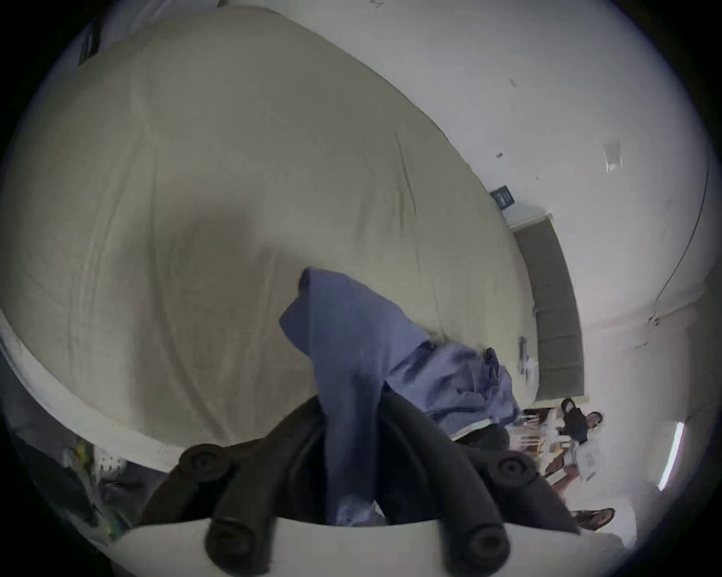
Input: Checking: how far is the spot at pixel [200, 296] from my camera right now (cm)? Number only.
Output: 14.4
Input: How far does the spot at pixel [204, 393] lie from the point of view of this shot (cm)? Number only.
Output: 12.7
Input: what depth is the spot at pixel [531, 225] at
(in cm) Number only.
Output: 112.1
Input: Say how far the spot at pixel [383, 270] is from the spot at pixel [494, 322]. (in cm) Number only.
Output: 45.9
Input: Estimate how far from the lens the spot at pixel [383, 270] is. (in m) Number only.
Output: 0.287
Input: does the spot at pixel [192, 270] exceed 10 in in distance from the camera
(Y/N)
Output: N
